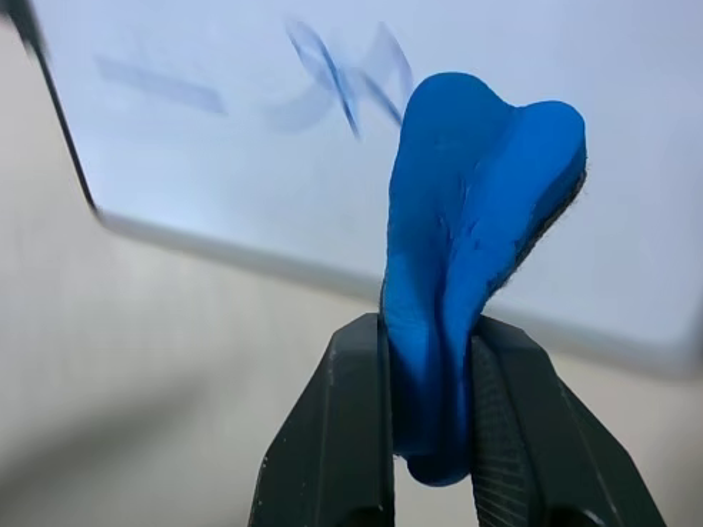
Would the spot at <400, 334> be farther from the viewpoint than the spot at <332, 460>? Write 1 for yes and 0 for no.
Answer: 1
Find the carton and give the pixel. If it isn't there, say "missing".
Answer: missing
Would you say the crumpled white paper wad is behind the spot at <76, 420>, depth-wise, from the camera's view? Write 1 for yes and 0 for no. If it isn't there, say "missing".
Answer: missing
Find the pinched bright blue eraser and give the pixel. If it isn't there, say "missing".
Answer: <472, 243>
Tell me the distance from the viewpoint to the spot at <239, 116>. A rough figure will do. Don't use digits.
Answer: two hundred twenty-six millimetres
